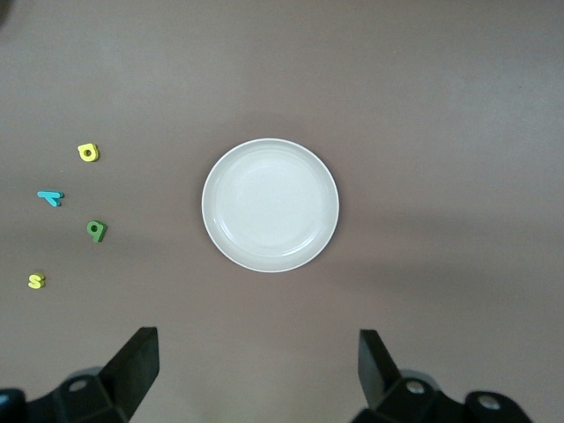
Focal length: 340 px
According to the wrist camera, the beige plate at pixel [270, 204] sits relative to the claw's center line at 0.032 meters up.
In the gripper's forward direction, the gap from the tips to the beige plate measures 0.354 meters.
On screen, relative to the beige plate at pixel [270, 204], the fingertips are lower.
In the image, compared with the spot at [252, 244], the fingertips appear lower.
